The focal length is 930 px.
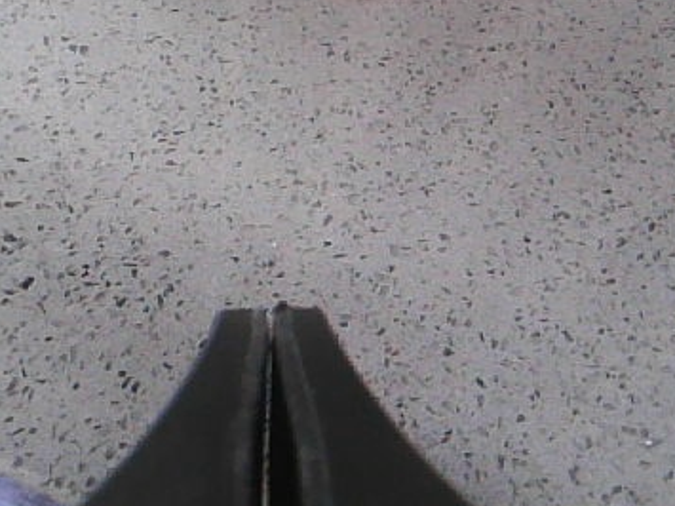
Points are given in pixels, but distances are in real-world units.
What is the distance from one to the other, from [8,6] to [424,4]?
0.13 metres

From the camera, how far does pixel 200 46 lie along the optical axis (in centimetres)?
28.0

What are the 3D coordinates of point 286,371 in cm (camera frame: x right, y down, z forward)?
(-0.5, 1.2, 9.7)

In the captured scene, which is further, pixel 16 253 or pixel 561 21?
pixel 561 21

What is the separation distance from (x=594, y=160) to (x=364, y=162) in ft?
0.22

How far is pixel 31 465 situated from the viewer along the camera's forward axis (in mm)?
208

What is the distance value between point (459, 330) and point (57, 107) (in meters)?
0.13

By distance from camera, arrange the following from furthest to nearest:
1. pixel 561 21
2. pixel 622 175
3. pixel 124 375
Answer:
pixel 561 21, pixel 622 175, pixel 124 375

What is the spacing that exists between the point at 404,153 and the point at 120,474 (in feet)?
0.66

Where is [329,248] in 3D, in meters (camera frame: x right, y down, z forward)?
(-0.002, -0.001, 0.248)

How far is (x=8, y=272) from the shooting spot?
22.9cm

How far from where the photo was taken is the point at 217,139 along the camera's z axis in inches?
10.29

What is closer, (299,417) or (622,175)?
(299,417)

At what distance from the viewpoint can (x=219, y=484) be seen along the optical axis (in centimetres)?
7.7

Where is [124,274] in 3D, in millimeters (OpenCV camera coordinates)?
(-54, 6, 234)

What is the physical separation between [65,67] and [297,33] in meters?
0.07

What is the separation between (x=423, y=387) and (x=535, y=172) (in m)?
0.08

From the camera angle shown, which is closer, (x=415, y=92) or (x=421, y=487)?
(x=421, y=487)

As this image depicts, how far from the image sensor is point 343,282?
0.797 feet

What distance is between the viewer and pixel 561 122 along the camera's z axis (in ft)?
0.94

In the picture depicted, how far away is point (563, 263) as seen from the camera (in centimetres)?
25.8

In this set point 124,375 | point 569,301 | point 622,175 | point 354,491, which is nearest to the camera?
point 354,491

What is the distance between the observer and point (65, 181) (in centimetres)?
24.5
